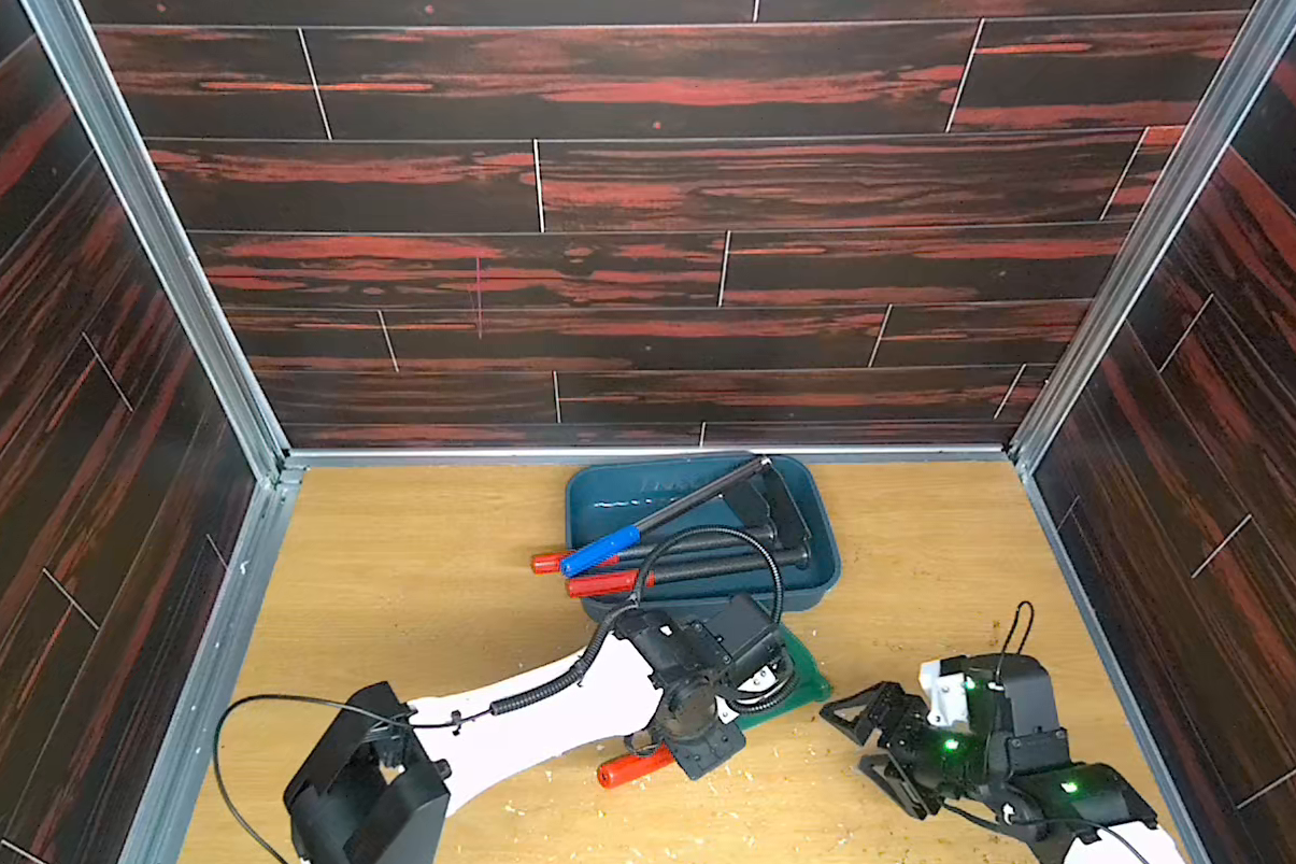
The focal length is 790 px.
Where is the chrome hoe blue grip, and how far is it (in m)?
(606, 549), 0.978 m
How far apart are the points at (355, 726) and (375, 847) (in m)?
0.07
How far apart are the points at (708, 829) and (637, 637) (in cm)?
37.7
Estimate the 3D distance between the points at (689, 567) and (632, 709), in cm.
44.0
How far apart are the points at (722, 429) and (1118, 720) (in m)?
0.65
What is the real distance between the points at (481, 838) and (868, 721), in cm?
43.8
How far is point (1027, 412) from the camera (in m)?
1.22
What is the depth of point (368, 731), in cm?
47.4
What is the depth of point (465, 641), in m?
1.02
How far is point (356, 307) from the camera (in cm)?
104.3
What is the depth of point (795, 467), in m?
1.13
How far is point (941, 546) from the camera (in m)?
1.15
